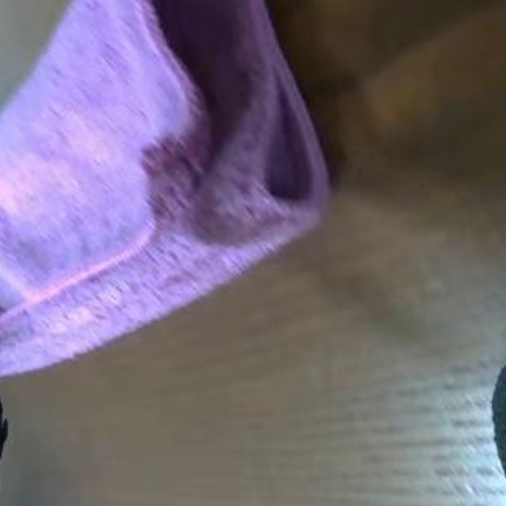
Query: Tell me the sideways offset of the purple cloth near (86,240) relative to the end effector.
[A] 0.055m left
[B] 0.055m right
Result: A
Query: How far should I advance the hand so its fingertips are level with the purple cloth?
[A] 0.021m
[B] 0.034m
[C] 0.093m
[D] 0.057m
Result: C
